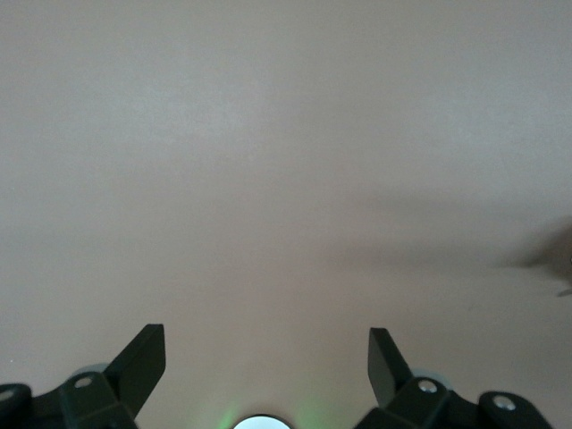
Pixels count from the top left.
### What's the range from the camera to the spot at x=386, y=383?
Roughly 12.2 cm from the viewpoint.

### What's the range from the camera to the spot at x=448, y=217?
Roughly 60.9 cm from the viewpoint.

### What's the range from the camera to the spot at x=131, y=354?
Roughly 12.3 cm from the viewpoint.

